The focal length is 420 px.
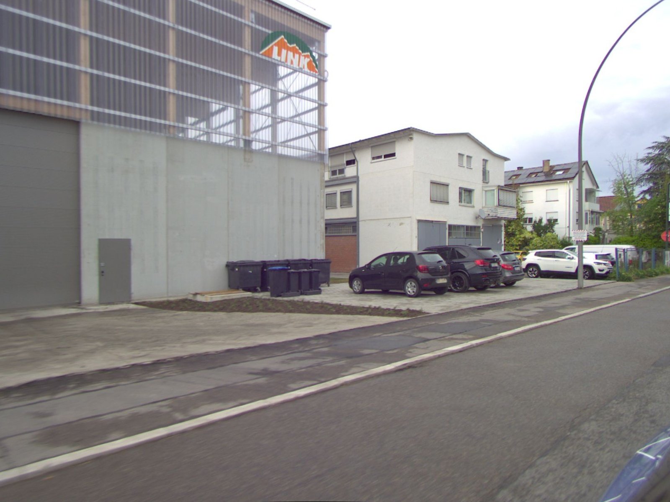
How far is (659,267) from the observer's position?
81.6 ft

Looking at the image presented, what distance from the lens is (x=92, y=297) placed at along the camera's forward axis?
13.7m

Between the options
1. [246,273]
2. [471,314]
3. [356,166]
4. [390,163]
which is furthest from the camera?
[356,166]

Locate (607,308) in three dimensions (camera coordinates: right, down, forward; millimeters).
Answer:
(7079, 1442, 11151)

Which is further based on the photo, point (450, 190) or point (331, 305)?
point (450, 190)

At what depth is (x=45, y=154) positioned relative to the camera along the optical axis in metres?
13.0

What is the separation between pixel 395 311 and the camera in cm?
1016

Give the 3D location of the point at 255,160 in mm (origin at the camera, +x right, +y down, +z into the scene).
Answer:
(-3496, -3832, 18116)

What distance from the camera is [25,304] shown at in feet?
41.6

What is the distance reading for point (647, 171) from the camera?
4616 centimetres

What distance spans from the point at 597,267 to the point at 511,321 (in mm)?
16200

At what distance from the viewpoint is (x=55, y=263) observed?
43.4 ft

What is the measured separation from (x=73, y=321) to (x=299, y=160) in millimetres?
11944

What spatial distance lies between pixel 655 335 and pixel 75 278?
1560cm

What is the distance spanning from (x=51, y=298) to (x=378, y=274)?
430 inches

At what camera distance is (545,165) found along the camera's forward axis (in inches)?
2238

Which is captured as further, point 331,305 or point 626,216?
point 626,216

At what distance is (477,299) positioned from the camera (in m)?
12.2

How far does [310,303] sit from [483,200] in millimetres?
27059

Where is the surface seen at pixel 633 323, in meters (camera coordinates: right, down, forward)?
(6.03, 1.41, 8.70)

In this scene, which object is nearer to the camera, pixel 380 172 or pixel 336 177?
pixel 380 172

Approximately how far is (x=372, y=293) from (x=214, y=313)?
5.79m

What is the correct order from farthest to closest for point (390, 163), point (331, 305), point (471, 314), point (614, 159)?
point (614, 159) > point (390, 163) > point (331, 305) > point (471, 314)
